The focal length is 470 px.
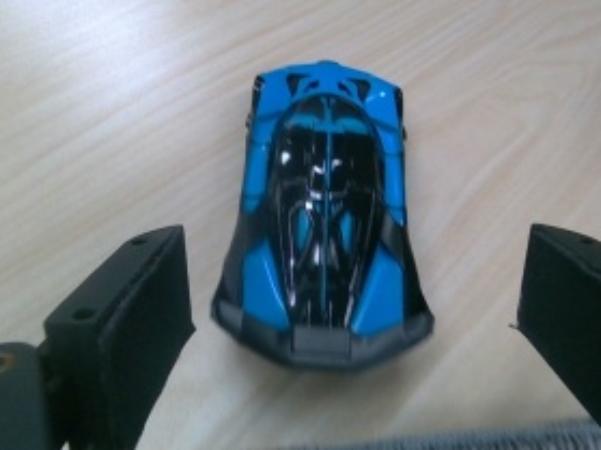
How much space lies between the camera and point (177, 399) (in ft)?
0.520

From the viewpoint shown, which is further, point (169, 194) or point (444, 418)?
point (169, 194)

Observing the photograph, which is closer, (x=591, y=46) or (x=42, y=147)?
(x=42, y=147)

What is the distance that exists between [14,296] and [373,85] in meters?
0.169

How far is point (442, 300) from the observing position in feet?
0.597

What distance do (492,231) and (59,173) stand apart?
18.8cm

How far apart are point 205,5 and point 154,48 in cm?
4.5

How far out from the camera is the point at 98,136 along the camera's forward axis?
0.702 feet

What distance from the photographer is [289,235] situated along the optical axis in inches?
6.31

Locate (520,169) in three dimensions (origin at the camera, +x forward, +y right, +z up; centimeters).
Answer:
(21.8, 10.4, 2.6)

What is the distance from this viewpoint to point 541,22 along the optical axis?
0.278m

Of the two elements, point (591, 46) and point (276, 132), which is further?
point (591, 46)

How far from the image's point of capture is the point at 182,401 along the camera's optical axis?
158 millimetres

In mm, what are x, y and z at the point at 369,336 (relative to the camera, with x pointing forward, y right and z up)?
(141, 21, -34)

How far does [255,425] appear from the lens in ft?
0.512

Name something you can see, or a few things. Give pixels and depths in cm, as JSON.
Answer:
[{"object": "glossy blue-and-black toy car", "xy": [326, 242], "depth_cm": 15.9}]

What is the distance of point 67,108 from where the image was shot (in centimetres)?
22.2

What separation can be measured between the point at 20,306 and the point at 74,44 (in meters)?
0.145
